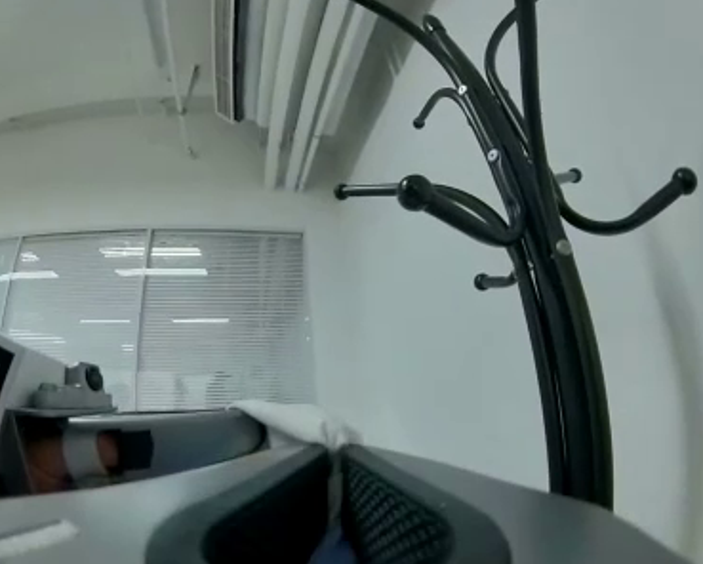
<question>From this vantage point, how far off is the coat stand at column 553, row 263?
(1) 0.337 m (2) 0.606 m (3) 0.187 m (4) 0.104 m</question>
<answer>3</answer>
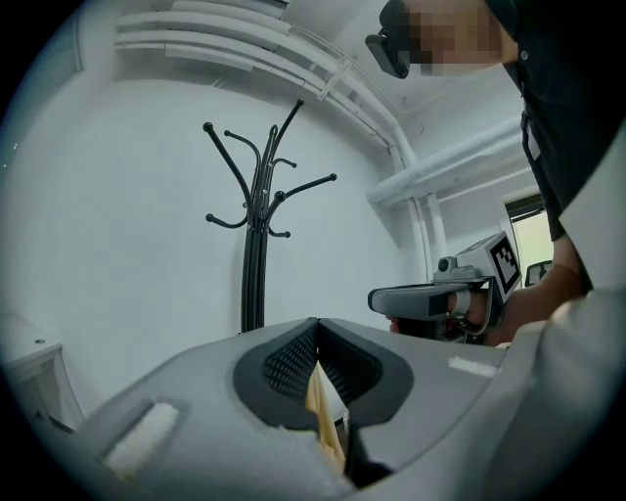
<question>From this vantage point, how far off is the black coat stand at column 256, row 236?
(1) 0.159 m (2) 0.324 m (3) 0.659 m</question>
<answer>2</answer>
